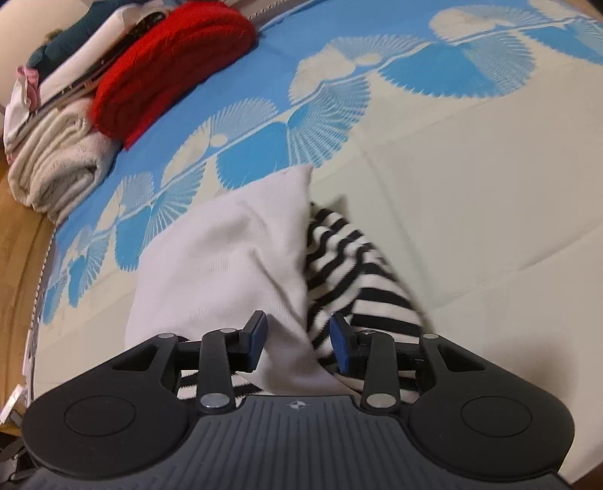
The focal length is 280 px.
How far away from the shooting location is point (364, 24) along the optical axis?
0.433 m

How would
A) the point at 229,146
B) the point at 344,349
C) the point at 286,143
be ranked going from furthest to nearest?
the point at 229,146 > the point at 286,143 > the point at 344,349

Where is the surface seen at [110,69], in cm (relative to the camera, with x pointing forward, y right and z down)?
(60.4, -60.4, -58.8)

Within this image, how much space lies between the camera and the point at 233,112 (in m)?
0.486

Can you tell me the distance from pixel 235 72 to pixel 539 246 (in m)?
0.730

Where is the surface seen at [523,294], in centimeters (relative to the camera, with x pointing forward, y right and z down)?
(15.8, 16.5, 3.0)

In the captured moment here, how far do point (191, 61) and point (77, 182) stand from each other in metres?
0.617

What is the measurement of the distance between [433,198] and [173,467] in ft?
0.825

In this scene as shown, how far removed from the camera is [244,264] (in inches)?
6.26

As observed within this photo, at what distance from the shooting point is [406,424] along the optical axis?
0.162ft

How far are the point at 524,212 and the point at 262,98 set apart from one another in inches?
17.71

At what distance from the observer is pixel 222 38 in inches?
22.95

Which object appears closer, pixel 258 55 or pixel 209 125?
pixel 209 125

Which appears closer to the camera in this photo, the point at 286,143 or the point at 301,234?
the point at 301,234

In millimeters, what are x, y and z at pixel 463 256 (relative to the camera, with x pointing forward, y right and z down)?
(194, 127, 2)

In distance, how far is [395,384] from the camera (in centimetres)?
6.3

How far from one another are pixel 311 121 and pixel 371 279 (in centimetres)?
27.3

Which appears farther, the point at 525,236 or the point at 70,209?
the point at 70,209

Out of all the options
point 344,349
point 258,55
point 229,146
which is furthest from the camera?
point 258,55

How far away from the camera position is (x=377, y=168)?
0.268m

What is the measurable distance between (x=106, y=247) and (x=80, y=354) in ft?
0.797

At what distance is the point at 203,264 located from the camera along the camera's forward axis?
6.53 inches

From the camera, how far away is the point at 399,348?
8.7cm
